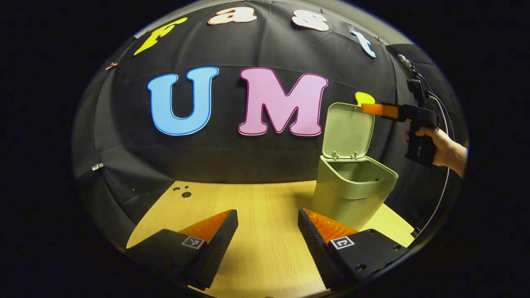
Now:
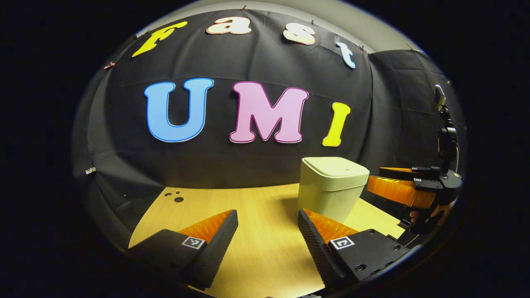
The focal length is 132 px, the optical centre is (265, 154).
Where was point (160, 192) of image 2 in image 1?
[168, 186]
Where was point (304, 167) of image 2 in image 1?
[321, 163]
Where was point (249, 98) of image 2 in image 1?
[260, 85]
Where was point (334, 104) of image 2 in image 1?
[357, 94]
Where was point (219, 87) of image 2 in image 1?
[225, 76]
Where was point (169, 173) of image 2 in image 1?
[176, 167]
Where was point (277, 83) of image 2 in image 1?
[291, 69]
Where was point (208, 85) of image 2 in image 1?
[213, 73]
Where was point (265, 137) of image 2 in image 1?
[279, 129]
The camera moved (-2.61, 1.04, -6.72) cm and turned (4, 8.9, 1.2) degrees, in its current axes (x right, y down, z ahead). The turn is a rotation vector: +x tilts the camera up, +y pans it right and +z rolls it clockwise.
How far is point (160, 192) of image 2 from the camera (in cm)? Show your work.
In image 1: (168, 186)
Lens distortion: too large to triangulate
Depth: about 57.8 cm
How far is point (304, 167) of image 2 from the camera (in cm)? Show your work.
In image 1: (321, 163)
Lens distortion: small
Corrected for the turn = (321, 163) rotated by (-4, -8.9, -1.2) degrees = (299, 171)
Parallax in x = 299 - 304 = -5 px, too small to triangulate
Depth: about 44.7 cm
